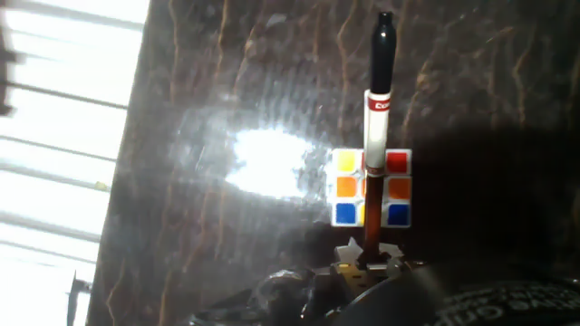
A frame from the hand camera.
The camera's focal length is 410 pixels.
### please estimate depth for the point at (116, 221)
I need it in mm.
About 369 mm from the camera.

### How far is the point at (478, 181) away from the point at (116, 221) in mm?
Roughly 320 mm.

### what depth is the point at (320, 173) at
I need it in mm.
362 mm from the camera.

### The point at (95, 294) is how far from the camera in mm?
Around 368 mm.

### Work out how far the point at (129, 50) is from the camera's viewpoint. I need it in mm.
The depth is 372 mm.

